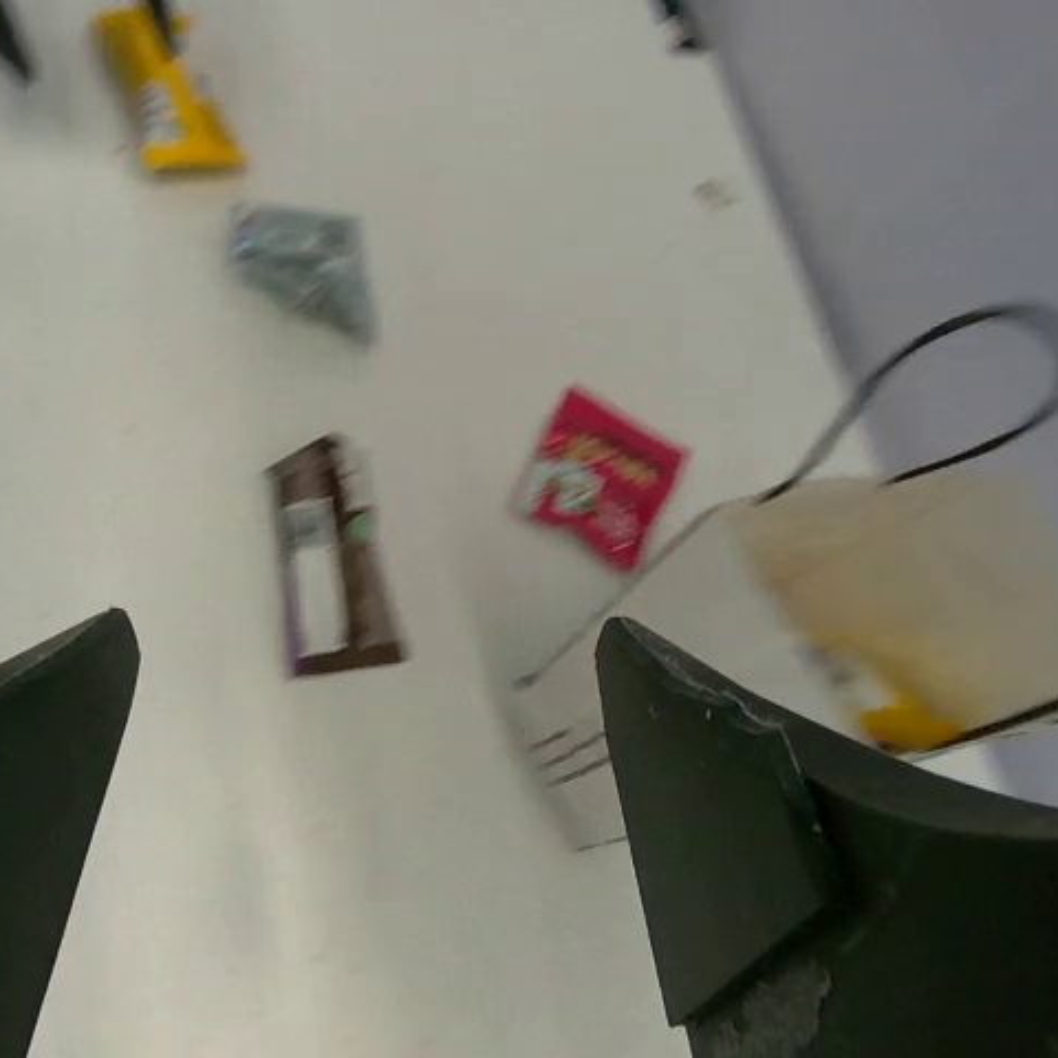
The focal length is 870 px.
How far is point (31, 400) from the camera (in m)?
0.469
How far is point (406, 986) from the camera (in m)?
0.403
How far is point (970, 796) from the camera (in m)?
0.075
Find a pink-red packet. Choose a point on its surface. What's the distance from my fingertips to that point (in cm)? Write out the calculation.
Where the fingertips would meet: pixel (365, 638), depth: about 14.9 cm
Pink-red packet: pixel (600, 479), depth: about 52.7 cm
Ahead = object depth - fingertip depth = 52.7 - 14.9 = 37.8 cm
Right of the fingertips: about 12.7 cm
Down from the fingertips: about -5.5 cm
Total distance = sqrt(ahead^2 + right^2 + down^2) = sqrt(37.8^2 + 12.7^2 + (-5.5)^2) = 40.3 cm
